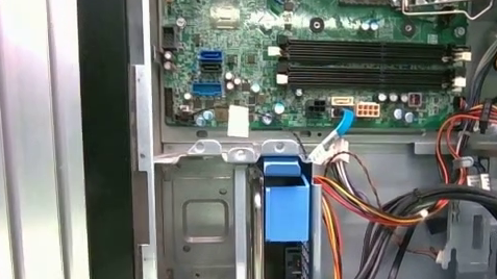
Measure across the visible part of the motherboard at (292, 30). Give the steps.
Physical size ≈ 25.0 cm
Edges: (163, 30), (466, 30)
Apparent size = 466 − 163 = 303 px
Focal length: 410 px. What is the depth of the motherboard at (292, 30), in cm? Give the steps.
Depth = focal length × physical size ÷ apparent size = 410 × 25.0 ÷ 303 = 33.8 cm
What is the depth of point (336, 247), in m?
0.301
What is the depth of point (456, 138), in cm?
35.2
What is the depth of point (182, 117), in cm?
33.0
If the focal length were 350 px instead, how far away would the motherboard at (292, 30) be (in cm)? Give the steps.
Depth = focal length × physical size ÷ apparent size = 350 × 25.0 ÷ 303 = 28.9 cm
